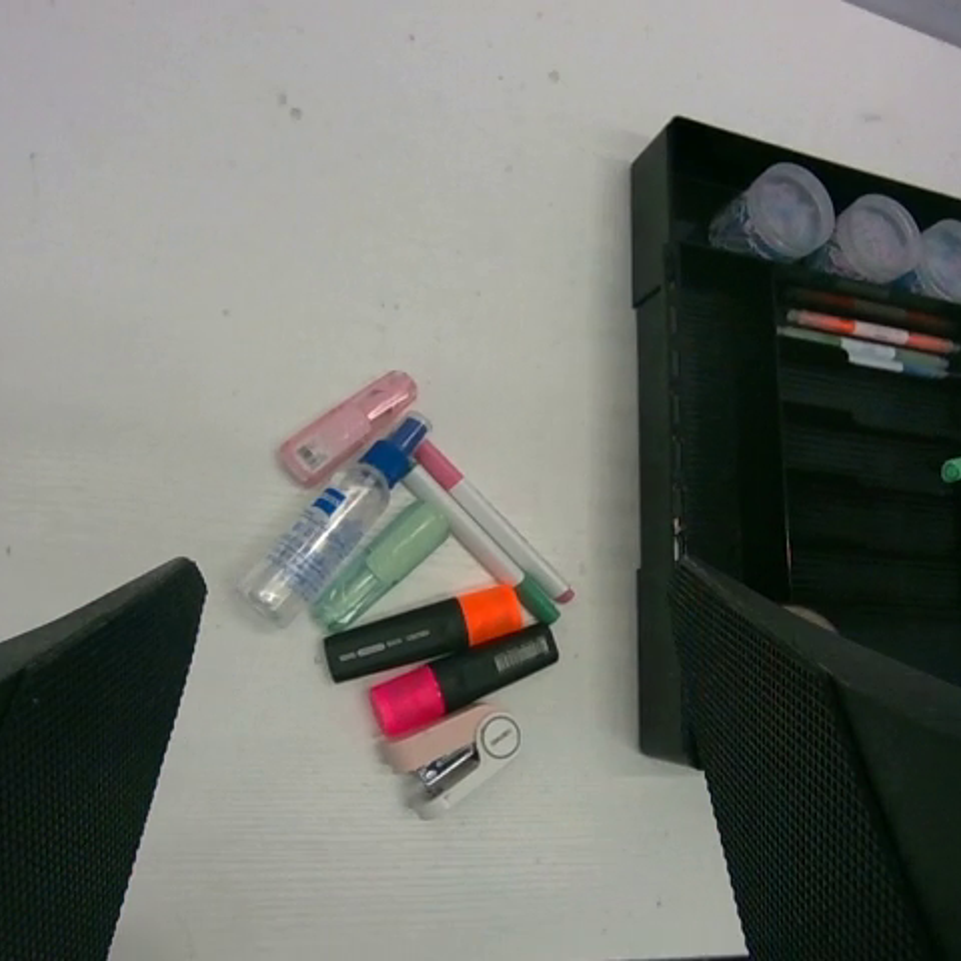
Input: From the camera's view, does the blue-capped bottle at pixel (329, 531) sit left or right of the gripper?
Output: left
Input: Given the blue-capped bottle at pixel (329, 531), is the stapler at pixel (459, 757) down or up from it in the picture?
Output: down
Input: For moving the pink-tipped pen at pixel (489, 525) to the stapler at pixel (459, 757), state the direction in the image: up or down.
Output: down
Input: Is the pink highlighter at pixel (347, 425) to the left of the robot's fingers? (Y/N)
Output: Y
